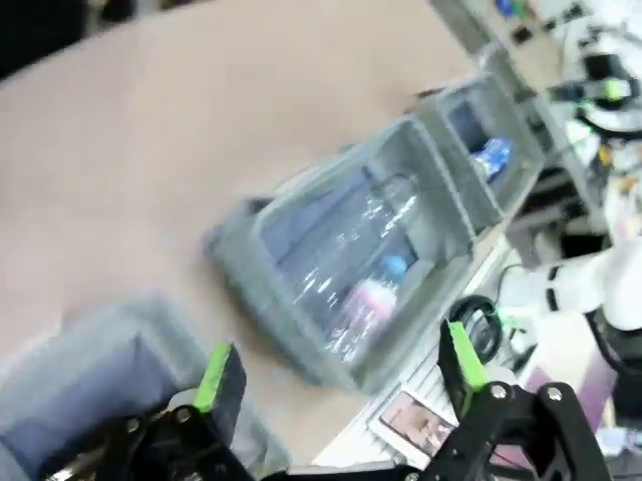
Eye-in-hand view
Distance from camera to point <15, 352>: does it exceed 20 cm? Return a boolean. true
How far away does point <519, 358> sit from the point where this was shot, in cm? roughly 79.8 cm
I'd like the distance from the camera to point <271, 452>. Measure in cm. roughly 32.3 cm
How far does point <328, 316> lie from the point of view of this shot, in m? roughly 0.424 m
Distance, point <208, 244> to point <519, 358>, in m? roughly 0.802 m
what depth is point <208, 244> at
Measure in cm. roughly 37.7 cm
